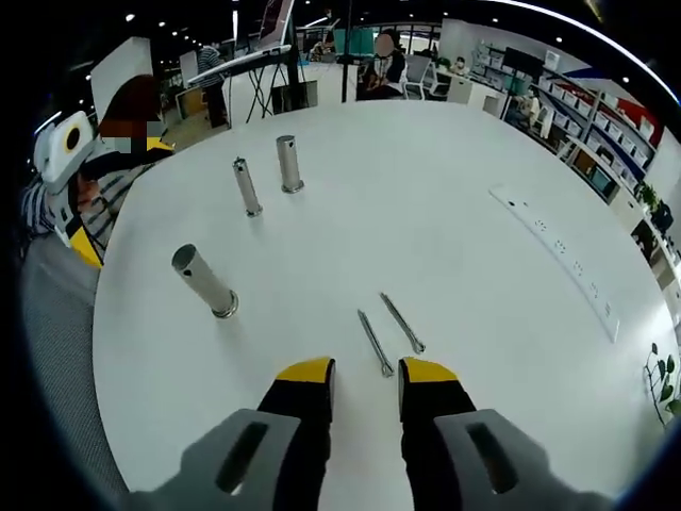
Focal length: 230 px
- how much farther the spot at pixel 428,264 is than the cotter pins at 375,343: 0.043 metres
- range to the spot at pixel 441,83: 2.360 metres
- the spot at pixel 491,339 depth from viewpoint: 0.152 metres
